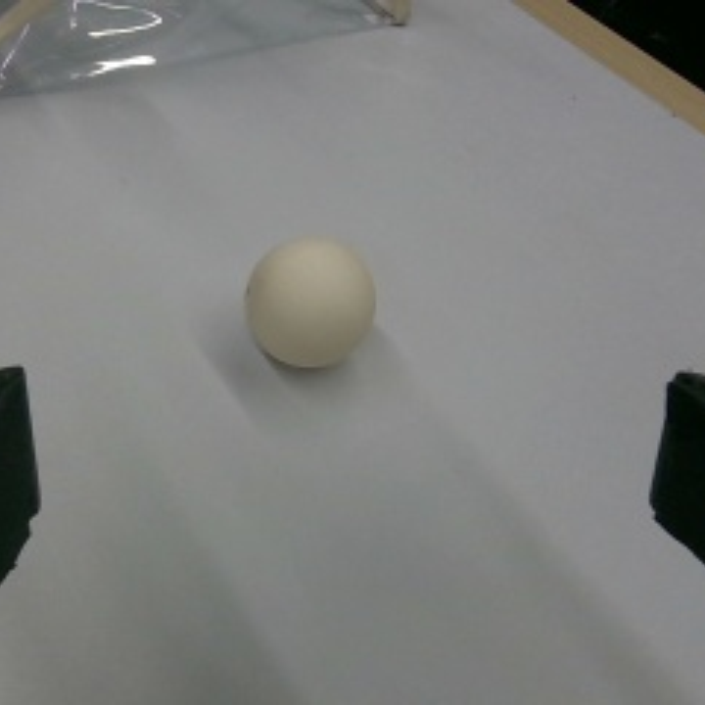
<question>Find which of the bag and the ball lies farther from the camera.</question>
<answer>The bag.</answer>
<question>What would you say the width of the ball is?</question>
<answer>Roughly 3.8 cm.</answer>
